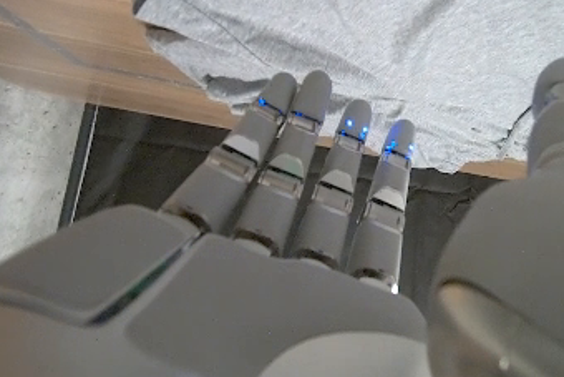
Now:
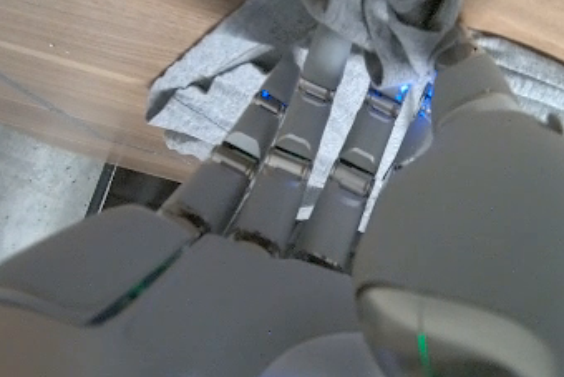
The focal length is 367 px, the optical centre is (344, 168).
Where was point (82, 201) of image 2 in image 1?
[66, 148]
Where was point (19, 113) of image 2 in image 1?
out of view
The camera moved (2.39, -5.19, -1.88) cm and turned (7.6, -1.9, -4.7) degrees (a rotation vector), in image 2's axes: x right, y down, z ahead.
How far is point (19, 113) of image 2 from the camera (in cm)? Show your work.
Match in image 1: out of view, so can't triangulate
Depth by eye: about 36.1 cm
